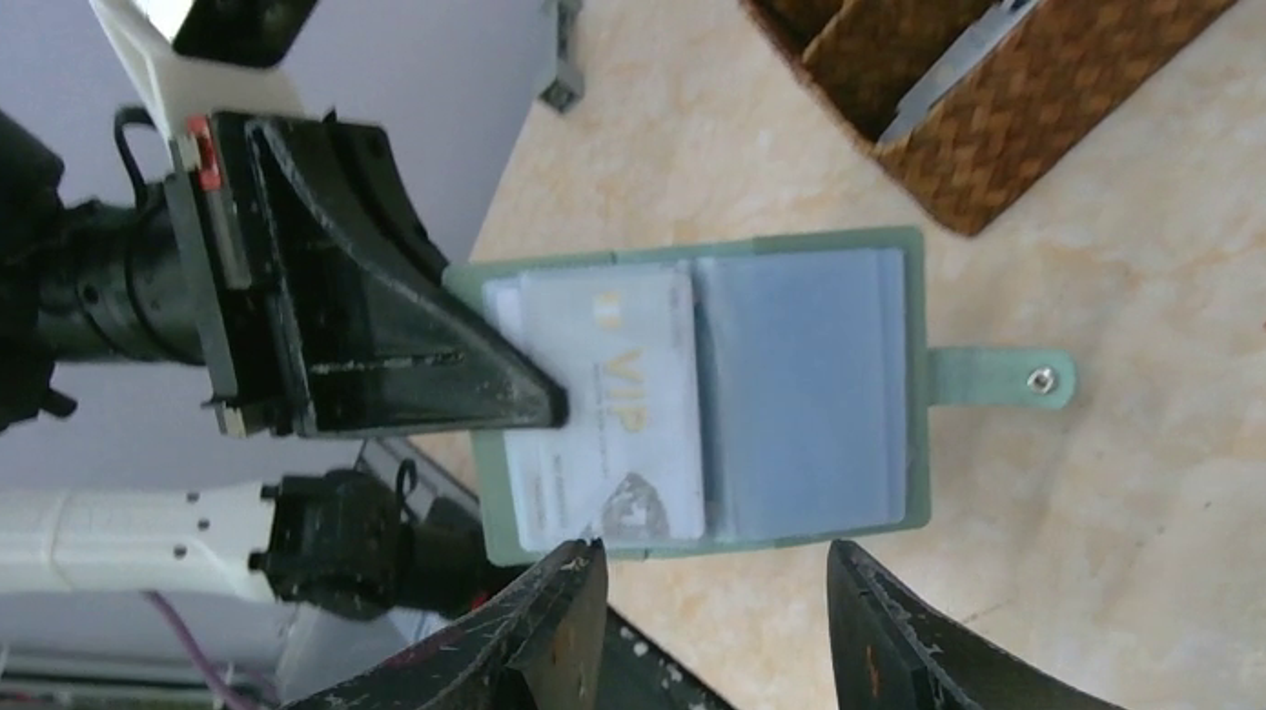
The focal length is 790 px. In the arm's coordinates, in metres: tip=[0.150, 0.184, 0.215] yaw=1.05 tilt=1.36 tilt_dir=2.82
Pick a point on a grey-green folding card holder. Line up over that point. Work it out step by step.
Grey-green folding card holder: pixel (964, 374)
Where the gripper would land: (1097, 666)
Offset right in the picture ≈ 0.000 m
Offset up in the picture ≈ 0.089 m
Picture right, in the arm's axes = (cos(yaw), sin(yaw)) = (cos(1.05), sin(1.05)) = (0.498, 0.867)
Picture up, in the arm's axes = (-sin(yaw), cos(yaw)) = (-0.867, 0.498)
Move = offset right * picture right + offset up * picture up = 0.000 * (0.498, 0.867) + 0.089 * (-0.867, 0.498) = (-0.077, 0.044) m
Target = tip + move = (0.150, 0.184) + (-0.077, 0.044) = (0.073, 0.228) m
Length of the move = sqrt((-0.077)^2 + 0.044^2) = 0.089 m
Lined up before the move (within 0.02 m)? 0.089 >= 0.02, so no
